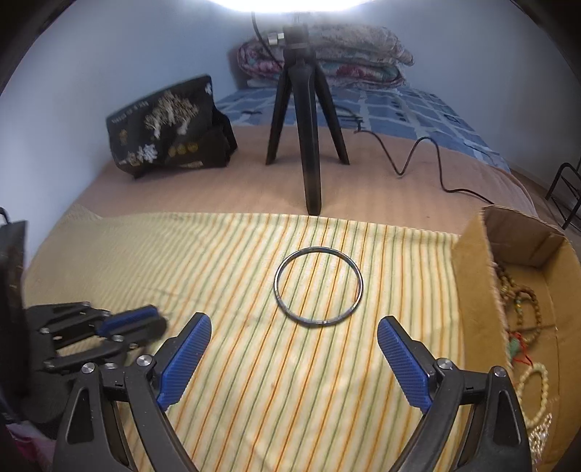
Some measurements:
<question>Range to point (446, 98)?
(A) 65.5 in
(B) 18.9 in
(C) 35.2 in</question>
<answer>C</answer>
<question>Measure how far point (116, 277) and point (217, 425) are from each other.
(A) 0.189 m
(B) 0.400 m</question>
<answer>A</answer>
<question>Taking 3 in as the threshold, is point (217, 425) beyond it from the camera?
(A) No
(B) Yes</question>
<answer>B</answer>
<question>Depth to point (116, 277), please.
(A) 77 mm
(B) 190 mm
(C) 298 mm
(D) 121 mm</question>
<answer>B</answer>
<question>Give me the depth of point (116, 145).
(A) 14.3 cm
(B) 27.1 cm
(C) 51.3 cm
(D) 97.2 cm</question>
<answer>B</answer>
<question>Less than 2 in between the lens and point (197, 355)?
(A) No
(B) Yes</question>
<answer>A</answer>
